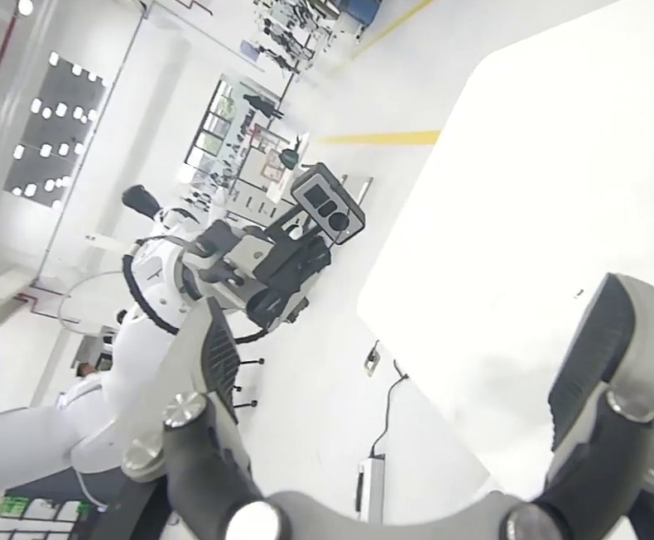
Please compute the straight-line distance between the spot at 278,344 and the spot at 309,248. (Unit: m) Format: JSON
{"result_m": 3.38}
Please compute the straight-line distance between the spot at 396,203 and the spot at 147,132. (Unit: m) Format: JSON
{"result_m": 6.14}
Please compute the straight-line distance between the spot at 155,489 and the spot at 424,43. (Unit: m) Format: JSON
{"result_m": 3.60}
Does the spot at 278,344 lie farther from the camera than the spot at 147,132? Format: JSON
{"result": false}
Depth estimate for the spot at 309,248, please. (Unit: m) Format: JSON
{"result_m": 0.23}
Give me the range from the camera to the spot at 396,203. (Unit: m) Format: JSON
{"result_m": 2.39}
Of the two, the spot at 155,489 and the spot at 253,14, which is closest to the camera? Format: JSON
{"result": "spot at 155,489"}
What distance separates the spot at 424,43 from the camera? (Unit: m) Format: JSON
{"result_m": 2.99}
